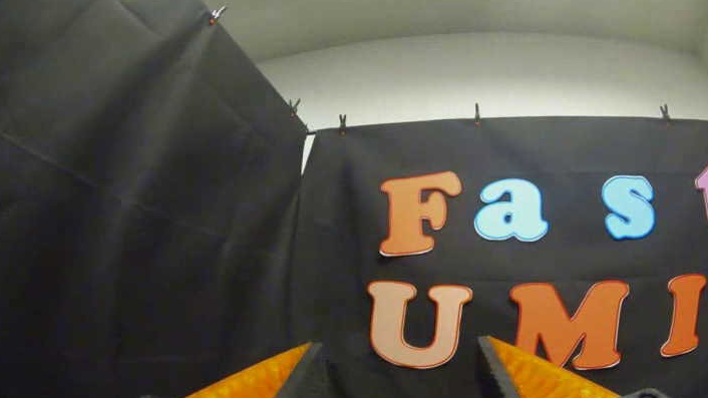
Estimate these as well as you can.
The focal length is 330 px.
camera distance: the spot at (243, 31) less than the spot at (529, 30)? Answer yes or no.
no

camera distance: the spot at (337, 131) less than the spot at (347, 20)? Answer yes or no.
yes

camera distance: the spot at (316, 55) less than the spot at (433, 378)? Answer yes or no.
no

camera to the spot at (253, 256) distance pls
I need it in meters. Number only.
0.84

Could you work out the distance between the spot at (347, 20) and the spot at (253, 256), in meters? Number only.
1.90

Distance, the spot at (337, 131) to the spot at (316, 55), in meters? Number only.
1.47

